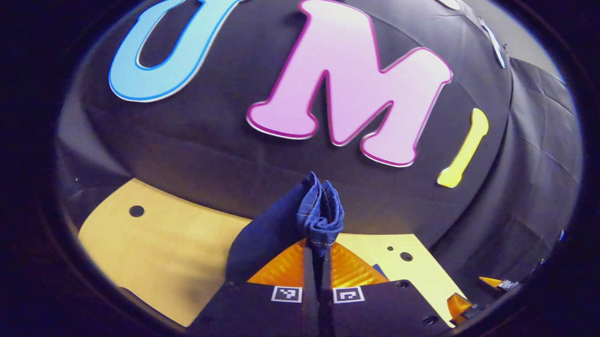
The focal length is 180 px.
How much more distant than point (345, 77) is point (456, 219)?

327 mm more distance.

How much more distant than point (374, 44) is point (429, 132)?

101 mm more distance.

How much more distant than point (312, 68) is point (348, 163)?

109 mm more distance.

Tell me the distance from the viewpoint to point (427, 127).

I'd say 305 mm.

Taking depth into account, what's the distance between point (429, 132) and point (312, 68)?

My estimate is 298 mm.

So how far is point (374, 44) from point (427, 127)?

The distance is about 232 mm.

